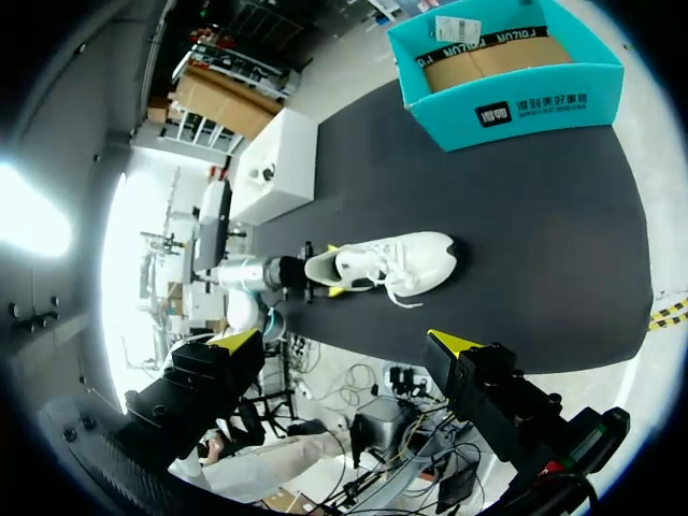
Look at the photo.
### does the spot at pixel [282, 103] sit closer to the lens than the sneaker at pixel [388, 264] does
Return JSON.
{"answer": false}

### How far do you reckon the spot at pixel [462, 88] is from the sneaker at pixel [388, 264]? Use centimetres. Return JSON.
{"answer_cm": 30.0}

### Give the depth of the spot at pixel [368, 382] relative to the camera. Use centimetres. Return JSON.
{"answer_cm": 133.9}

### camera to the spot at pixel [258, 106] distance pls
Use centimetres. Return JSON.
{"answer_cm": 277.9}

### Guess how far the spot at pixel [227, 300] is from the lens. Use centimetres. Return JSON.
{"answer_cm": 361.2}

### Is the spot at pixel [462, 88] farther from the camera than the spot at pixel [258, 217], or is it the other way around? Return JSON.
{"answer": "spot at pixel [258, 217]"}

